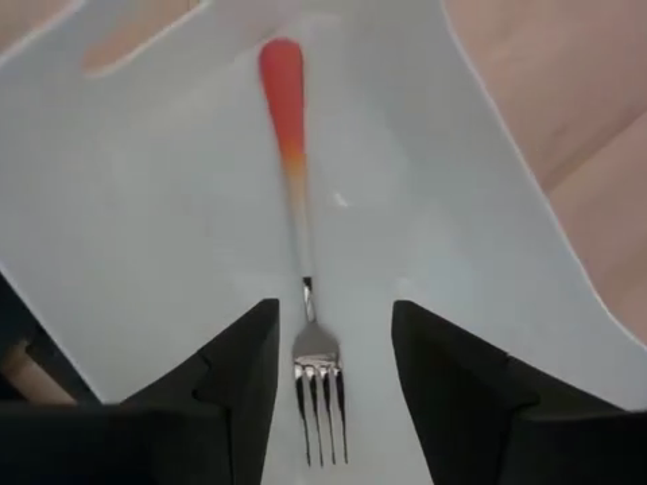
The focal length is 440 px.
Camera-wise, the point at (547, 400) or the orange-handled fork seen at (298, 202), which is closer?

The point at (547, 400)

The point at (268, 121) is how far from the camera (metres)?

~0.181 m

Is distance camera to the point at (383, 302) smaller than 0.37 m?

Yes

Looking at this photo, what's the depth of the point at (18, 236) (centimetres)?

~17.5 cm

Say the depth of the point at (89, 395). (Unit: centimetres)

~18.9 cm

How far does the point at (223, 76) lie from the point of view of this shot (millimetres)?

~177 mm

